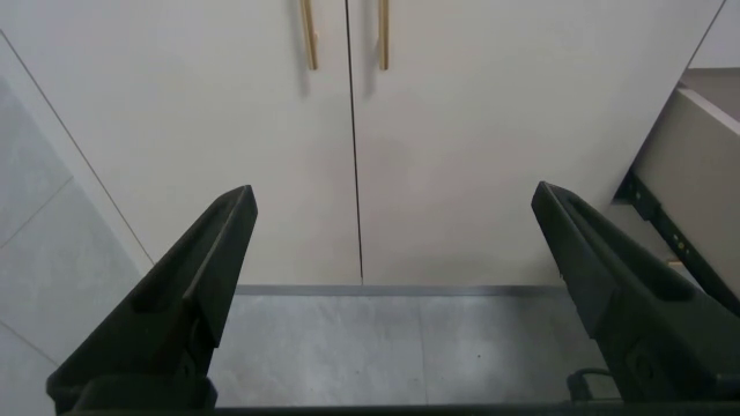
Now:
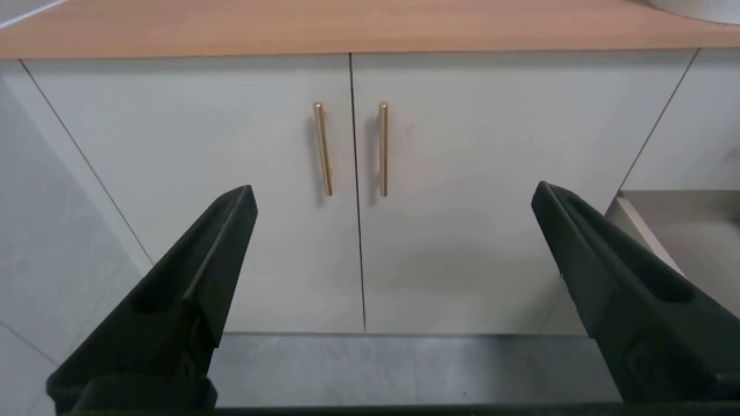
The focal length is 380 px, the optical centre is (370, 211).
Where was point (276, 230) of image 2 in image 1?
[251, 131]
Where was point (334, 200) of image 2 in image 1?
[320, 80]
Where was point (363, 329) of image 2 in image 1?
[360, 281]
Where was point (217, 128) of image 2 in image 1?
out of view
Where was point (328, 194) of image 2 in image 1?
[313, 68]
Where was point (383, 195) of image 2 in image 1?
[383, 70]
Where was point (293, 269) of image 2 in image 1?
[274, 192]
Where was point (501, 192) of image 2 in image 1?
[531, 68]
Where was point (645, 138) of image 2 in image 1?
out of view
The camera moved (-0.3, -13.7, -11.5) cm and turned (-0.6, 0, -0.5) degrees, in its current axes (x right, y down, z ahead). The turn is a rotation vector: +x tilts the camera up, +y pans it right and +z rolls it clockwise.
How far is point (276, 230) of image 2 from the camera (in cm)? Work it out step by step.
Same point in image 1: (251, 131)
Lens distortion: small
With the camera's turn undone = (251, 131) rotated by (0.6, 0, 0.5) degrees = (251, 126)
Parallax in y = 126 - 230 = -104 px
Pixels from centre = 126 - 211 = -85 px
Depth = (focal length * move down - pixels from centre * move ahead) / parallax = (380 * (-13.7) - (-85) * (-11.5)) / (-104) = (-5206 - 977.5) / (-104) = -6183.5 / (-104) = 59.5 cm
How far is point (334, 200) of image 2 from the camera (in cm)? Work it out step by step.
Same point in image 1: (320, 80)
Lens distortion: small
With the camera's turn undone = (320, 80) rotated by (0.6, 0, 0.5) degrees = (321, 75)
Parallax in y = 75 - 200 = -125 px
Pixels from centre = 75 - 211 = -136 px
Depth = (focal length * move down - pixels from centre * move ahead) / parallax = (380 * (-13.7) - (-136) * (-11.5)) / (-125) = (-5206 - 1564) / (-125) = -6770 / (-125) = 54.2 cm
